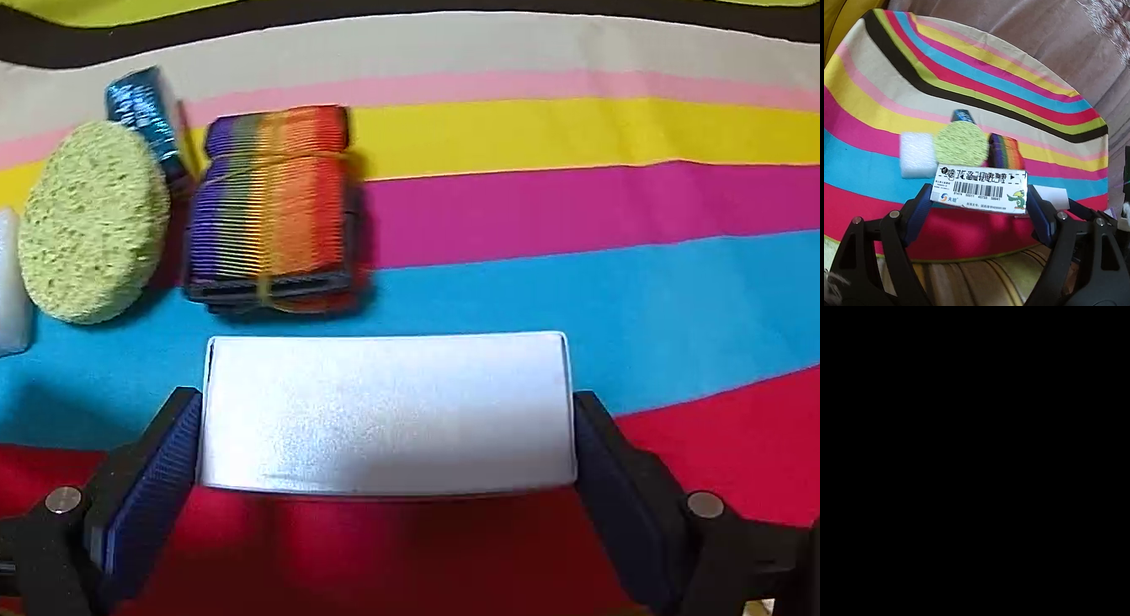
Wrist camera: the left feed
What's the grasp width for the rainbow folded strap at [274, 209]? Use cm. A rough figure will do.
About 6 centimetres, judging by the image.
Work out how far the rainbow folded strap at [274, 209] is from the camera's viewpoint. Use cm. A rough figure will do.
About 16 centimetres.
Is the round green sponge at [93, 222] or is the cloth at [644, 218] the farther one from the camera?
The cloth is deeper.
